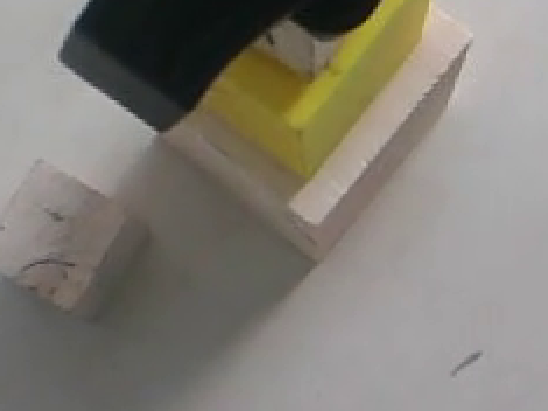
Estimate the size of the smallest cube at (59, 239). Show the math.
Physical size ≈ 4.8 cm
Endpoints: (8, 206), (122, 279)
Size in pixels = √((122 − 8)² + (279 − 206)²) = 135 px
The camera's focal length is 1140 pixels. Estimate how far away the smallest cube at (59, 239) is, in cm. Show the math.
Depth = focal length × physical size / size in pixels = 1140 × 4.8 / 135 = 40.5 cm
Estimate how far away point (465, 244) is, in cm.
42.5
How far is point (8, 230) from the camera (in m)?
0.39
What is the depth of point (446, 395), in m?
0.41
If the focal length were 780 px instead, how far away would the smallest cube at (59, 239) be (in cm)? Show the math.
Depth = focal length × physical size / size in pixels = 780 × 4.8 / 135 = 27.7 cm
